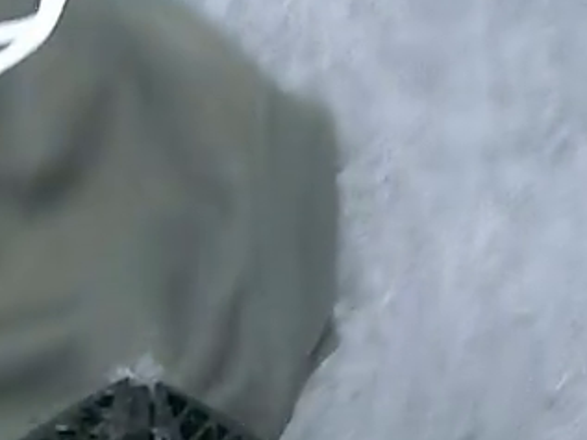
### 100 mm: is the point at x=299, y=213 farther than that from the camera? True or false?
True.

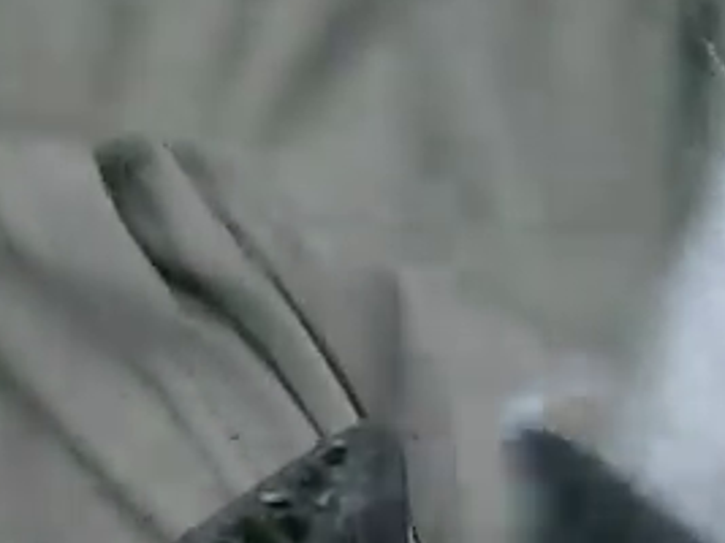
### 100 mm: is the point at x=324, y=28 farther than that from the camera? True or false?
True.

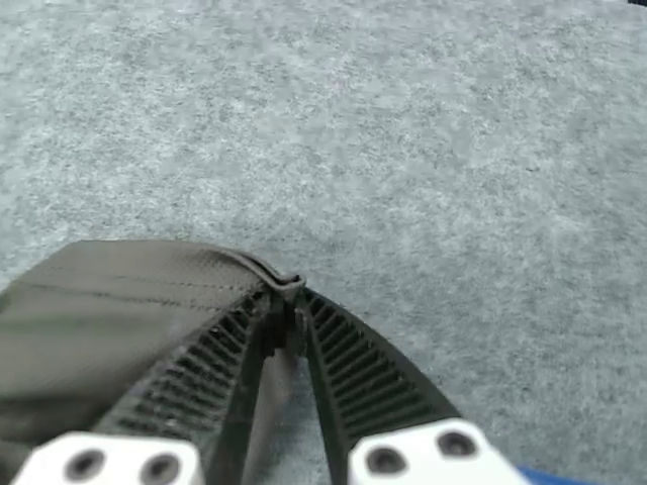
### 30 mm: is the point at x=458, y=425 farther than that from the camera? True or false?
True.

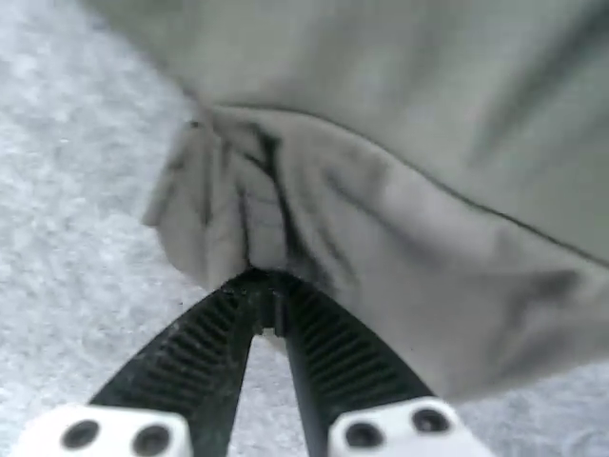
### 300 mm: is the point at x=183, y=197 farther than that from the camera? True or false?
False.

